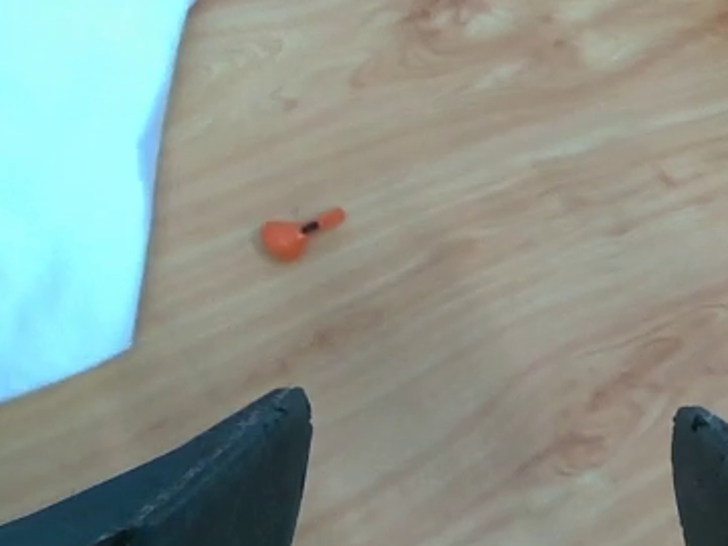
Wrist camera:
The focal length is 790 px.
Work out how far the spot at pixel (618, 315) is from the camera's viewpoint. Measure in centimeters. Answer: around 31.5 centimeters
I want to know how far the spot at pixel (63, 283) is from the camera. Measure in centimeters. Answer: around 26.3 centimeters
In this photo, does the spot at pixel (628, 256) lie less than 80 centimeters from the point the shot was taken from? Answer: yes
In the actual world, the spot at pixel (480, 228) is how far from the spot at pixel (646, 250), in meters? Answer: around 0.077 meters
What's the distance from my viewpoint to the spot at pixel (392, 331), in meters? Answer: around 0.294 meters
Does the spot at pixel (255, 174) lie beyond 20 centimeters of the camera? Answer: yes
